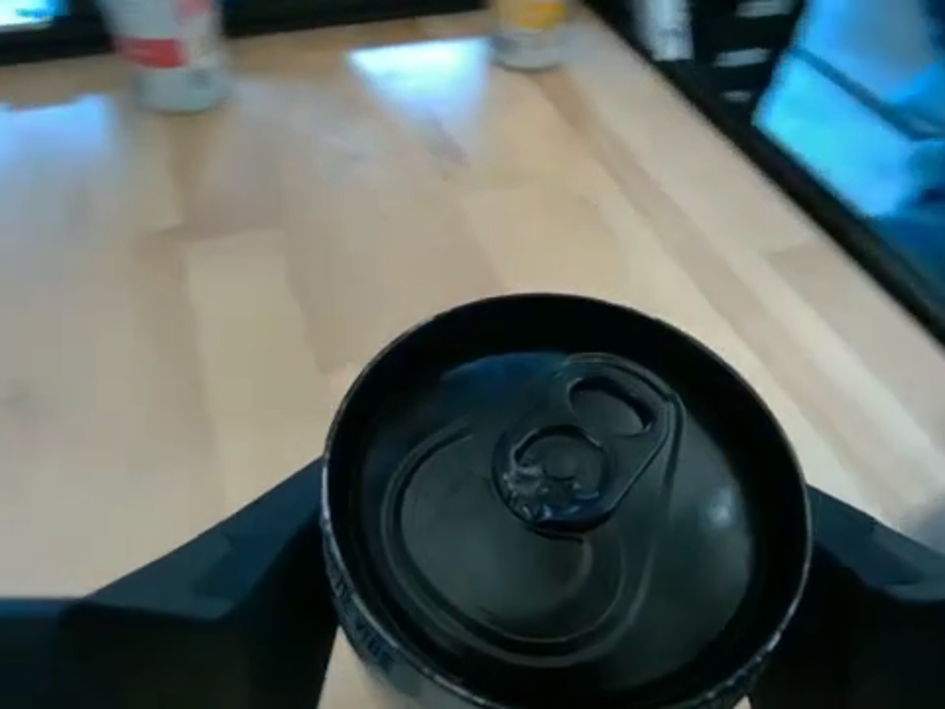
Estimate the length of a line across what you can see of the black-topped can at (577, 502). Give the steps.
True size ~ 5.4 cm
Endpoints: (323, 502), (806, 502)
Size in the image = 806 - 323 = 483 px
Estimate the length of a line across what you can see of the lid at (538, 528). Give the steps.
True size ~ 4.4 cm
Endpoints: (372, 566), (739, 484)
Size in the image = sqrt((739 - 372)**2 + (566 - 484)**2) = 376 px
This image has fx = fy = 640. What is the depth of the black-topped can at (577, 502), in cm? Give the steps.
Depth = focal length * true size / size in the image = 640 * 5.4 / 483 = 7.2 cm
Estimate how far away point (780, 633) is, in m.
0.064
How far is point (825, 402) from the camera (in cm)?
28.0
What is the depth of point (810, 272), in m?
0.332
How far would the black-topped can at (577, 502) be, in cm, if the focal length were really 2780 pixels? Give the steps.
Depth = focal length * true size / size in the image = 2780 * 5.4 / 483 = 31.1 cm
